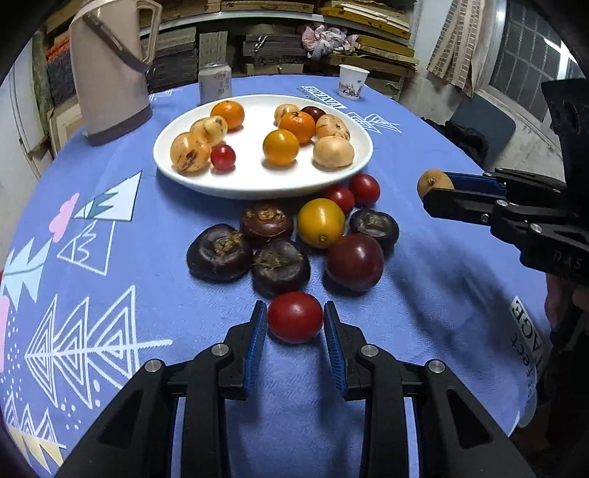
From the brown round fruit at <433, 182>, how far is the red tomato at <295, 317>? Answer in inches.
Approximately 4.6 inches
Please tell me the depth of the dark plum at <355, 261> as seen from the camera. Answer in inches.
Approximately 5.3 inches
Which is closer: the paper cup at <352, 82>, the yellow tomato at <320, 223>?
The yellow tomato
